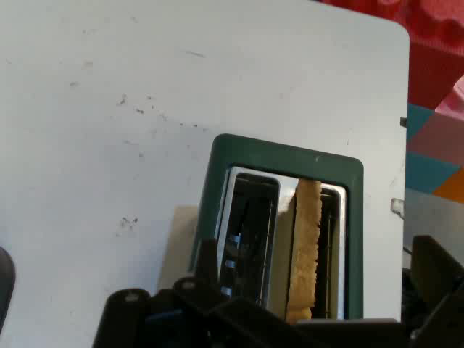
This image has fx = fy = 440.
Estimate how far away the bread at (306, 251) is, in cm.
28.2
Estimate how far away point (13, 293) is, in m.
0.428
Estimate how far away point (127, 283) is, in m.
0.445
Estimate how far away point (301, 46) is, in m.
0.646
